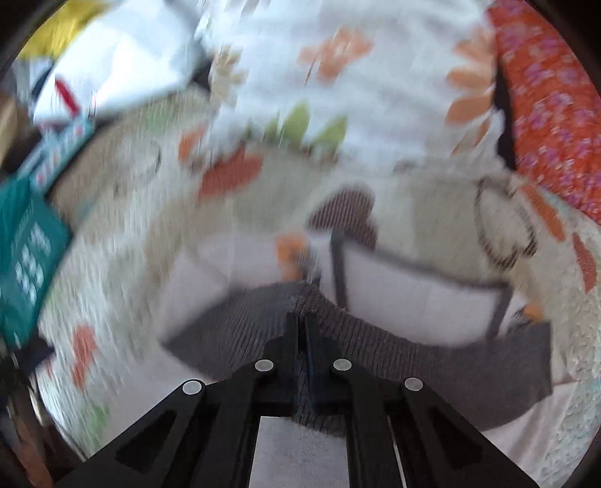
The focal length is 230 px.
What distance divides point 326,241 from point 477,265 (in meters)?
0.15

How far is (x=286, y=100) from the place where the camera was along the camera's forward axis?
0.744 ft

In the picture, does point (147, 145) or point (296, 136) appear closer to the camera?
point (296, 136)

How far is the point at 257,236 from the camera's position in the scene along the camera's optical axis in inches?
8.83

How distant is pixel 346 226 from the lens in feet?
0.69

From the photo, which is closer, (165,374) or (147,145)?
(165,374)

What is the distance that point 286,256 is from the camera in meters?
0.21

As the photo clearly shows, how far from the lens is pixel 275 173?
0.832 ft

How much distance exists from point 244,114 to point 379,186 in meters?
0.20

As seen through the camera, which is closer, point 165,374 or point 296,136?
point 165,374

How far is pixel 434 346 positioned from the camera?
0.469 ft

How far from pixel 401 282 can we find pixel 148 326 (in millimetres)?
246

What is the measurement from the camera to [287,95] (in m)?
0.22

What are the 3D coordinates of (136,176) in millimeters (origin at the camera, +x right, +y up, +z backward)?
(-271, 139, -305)

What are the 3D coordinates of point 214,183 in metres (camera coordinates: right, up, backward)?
(-0.103, 0.094, -0.265)

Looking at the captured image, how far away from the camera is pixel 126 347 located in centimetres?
18.4

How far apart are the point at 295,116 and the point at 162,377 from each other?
1.023 ft
